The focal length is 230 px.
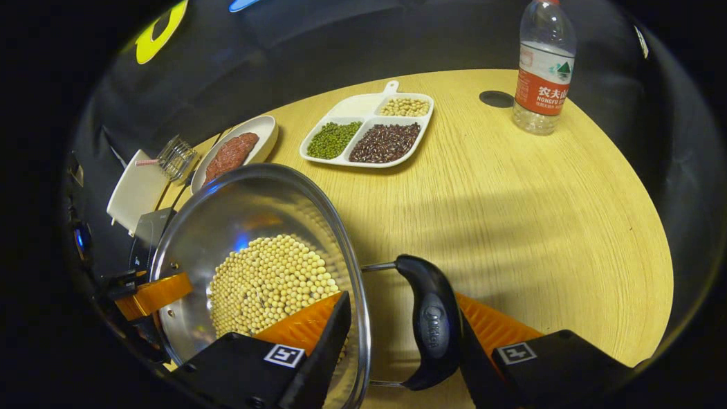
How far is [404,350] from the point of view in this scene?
12.6 cm

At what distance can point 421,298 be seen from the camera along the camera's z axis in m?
0.100

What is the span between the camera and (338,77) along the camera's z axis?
405 millimetres

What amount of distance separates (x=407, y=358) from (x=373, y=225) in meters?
0.132

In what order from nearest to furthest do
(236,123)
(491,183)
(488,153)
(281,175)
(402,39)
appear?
(281,175)
(491,183)
(488,153)
(402,39)
(236,123)

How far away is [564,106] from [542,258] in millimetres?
297

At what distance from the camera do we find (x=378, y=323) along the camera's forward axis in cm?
14.6

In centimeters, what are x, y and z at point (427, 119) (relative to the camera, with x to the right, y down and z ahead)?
(7.4, -11.6, 23.8)

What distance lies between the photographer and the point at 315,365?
0.215ft

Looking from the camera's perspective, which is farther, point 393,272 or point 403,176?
point 403,176

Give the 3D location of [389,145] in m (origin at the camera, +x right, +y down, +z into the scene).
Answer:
(0.028, -0.074, 0.235)

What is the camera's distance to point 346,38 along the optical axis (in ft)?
1.045

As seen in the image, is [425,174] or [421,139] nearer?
[425,174]

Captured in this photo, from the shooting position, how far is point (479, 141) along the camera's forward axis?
21.7 cm

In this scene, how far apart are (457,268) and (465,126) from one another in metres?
0.196

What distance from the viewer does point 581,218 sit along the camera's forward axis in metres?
0.126

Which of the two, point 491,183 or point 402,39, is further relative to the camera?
point 402,39

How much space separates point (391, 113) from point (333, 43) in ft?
0.836

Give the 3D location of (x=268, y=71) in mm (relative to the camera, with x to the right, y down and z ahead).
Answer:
(-230, -336, 384)

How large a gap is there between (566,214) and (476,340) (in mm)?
155

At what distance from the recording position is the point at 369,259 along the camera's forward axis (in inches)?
7.07

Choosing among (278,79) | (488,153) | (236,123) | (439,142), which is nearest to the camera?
(488,153)

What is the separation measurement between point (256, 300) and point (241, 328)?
4.3cm
